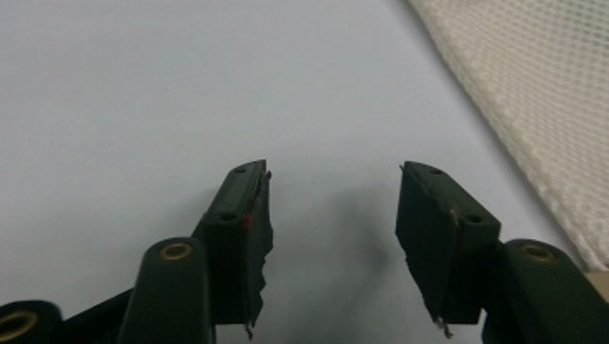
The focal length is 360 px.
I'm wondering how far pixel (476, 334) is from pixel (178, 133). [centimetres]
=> Looks like 11.6 cm.
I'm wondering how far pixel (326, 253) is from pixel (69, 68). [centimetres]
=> Looks like 12.8 cm.
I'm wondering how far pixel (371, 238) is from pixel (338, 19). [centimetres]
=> Looks like 10.7 cm.
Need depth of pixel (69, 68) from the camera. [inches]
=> Maybe 5.8 in.
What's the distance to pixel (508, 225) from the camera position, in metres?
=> It's roughly 0.123 m from the lens.
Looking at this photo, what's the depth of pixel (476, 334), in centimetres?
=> Its depth is about 9.6 cm.
